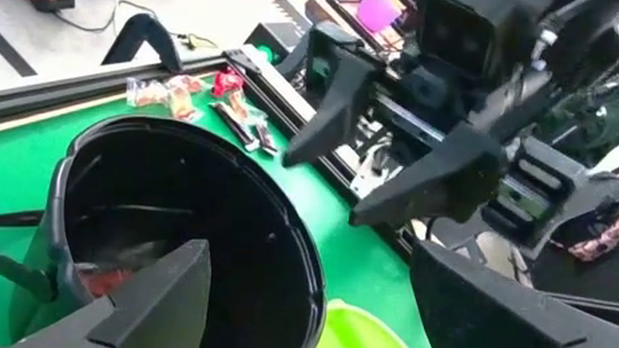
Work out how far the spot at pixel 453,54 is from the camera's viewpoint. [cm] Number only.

24.8

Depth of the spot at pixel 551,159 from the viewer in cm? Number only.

22.8

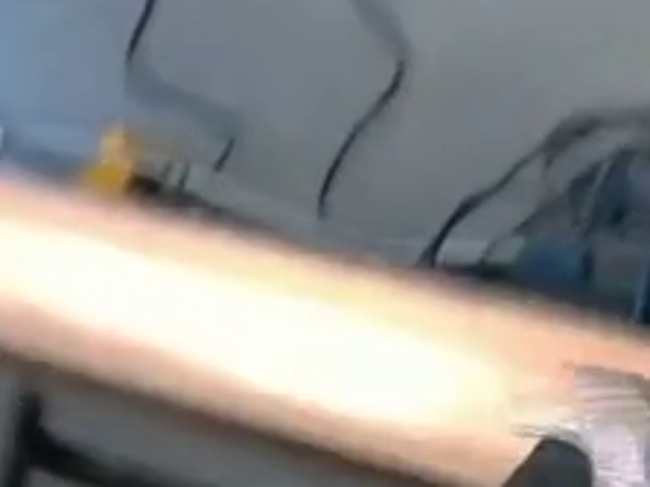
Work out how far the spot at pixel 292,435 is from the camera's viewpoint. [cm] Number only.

15.4

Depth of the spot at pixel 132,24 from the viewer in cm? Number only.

116.0

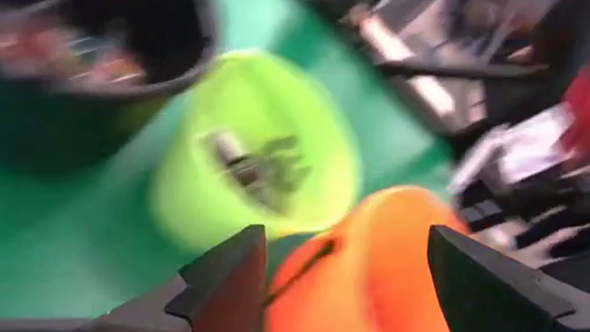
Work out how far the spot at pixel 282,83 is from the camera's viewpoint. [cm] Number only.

33.1

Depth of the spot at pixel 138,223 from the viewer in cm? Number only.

30.5

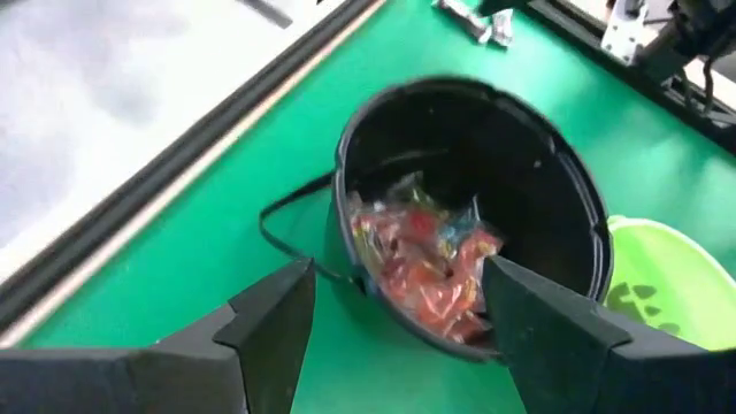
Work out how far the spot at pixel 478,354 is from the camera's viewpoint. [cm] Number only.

17.5

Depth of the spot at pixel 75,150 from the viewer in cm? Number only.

114.8

